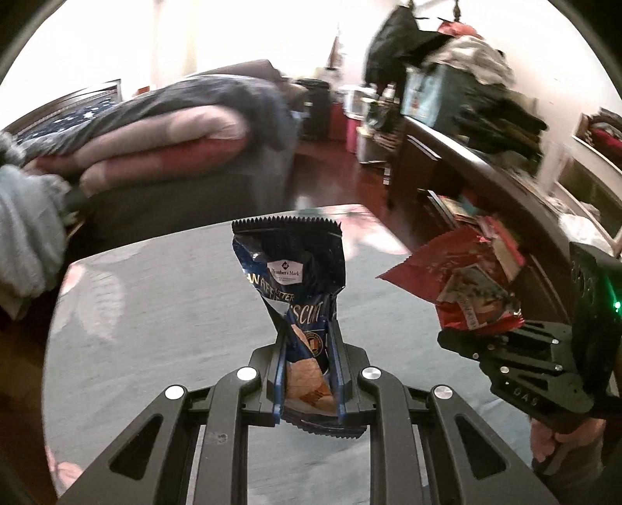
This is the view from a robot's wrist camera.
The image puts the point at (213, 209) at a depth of 21.0 inches.
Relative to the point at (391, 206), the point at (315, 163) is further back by 22.2 inches.
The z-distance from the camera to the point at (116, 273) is 10.6 inches.
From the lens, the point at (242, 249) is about 3.9 inches away.
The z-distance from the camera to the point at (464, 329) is 6.0 inches.
